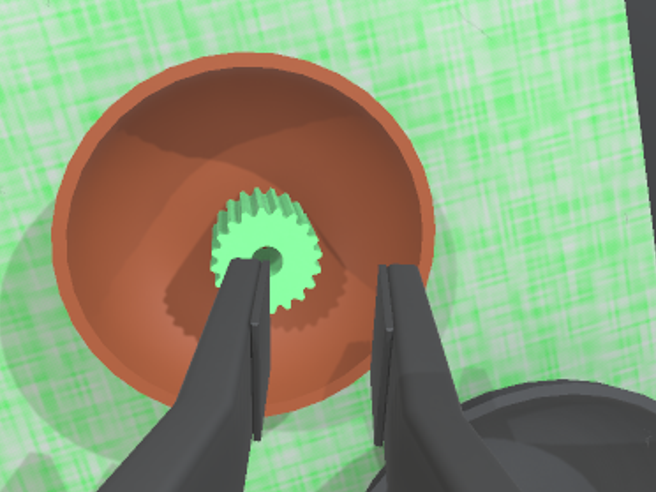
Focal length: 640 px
Determine if the end effector, advanced 110 millimetres along its pointing direction, would still be short of the bowl at [189, 175].

No

Give the horizontal offset in the image from the fingertips to point [364, 321]. Use mm.

Right: 9 millimetres

Which way should you move, and how far in each direction, so you point directly at the bowl at [588, 487]? Use mm.

Right: 78 millimetres / down: 103 millimetres

Is 20 millimetres more than the distance from the fingertips to the gear?

No

Say the depth of the bowl at [588, 487]. Use mm.

191 millimetres

How far in front of the tool tip does point [364, 321] sit along the gripper's pointing direction, ignoring sideways offset? Use mm.

43 millimetres

